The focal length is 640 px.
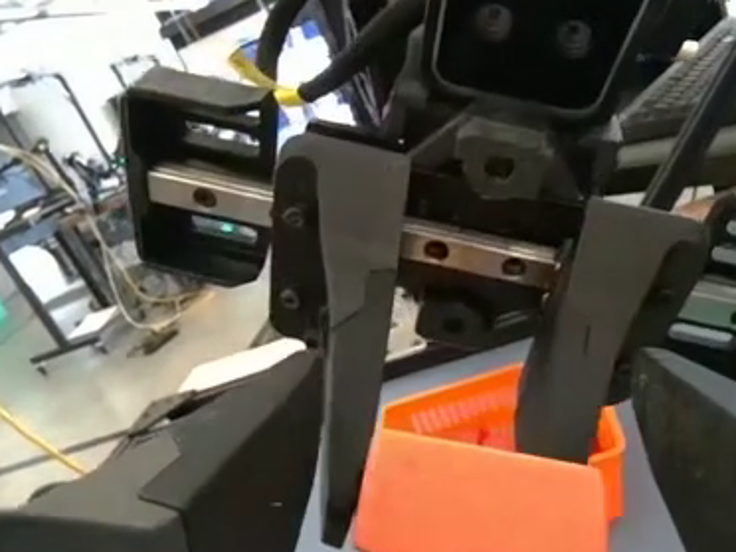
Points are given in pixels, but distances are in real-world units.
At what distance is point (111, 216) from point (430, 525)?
4.77m

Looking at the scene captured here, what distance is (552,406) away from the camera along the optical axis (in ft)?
0.42

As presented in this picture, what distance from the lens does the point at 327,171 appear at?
145 mm

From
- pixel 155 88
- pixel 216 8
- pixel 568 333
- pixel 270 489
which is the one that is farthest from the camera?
pixel 216 8

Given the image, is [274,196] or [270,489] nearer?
[270,489]

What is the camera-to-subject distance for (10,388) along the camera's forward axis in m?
4.30

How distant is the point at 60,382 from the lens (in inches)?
157.48

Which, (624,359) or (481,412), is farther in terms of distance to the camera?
(481,412)

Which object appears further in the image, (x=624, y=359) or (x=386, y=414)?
(x=386, y=414)

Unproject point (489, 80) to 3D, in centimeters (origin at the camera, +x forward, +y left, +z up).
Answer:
(16.1, -3.1, 5.0)

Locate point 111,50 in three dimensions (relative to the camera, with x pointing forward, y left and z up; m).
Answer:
(5.208, 2.010, 1.783)

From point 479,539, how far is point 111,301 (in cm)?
486.9

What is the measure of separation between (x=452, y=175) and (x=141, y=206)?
0.08m

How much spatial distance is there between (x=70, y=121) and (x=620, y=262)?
5.42m

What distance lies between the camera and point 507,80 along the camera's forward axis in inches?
6.30

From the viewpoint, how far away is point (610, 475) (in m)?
0.33

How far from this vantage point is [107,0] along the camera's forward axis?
16.813ft

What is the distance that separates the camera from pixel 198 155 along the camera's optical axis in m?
0.17

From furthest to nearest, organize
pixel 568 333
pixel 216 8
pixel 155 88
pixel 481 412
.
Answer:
pixel 216 8 > pixel 481 412 > pixel 155 88 > pixel 568 333

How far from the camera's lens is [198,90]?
16.1 cm

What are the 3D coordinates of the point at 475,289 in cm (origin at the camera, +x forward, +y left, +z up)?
(17.7, -3.0, -0.4)

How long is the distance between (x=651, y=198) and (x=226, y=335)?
124.57 inches

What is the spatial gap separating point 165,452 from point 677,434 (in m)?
0.07
